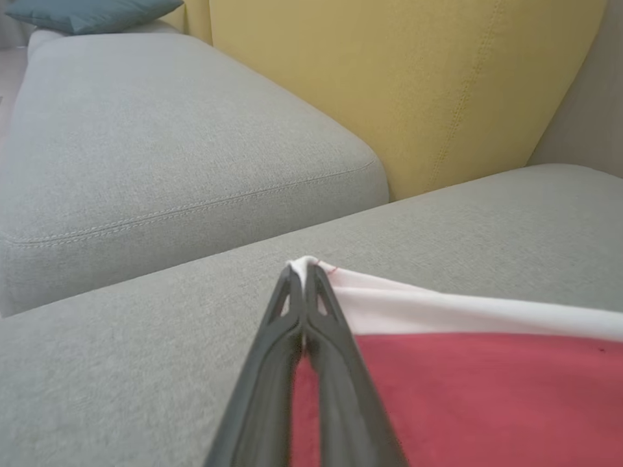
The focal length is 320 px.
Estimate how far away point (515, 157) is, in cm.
58.0
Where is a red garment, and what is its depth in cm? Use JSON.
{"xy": [501, 399], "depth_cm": 16.1}
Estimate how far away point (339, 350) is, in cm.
7.1
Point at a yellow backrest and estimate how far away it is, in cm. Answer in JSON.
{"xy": [439, 75], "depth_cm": 45.2}
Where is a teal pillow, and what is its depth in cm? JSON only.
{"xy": [75, 17], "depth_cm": 100.7}
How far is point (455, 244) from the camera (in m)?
0.28
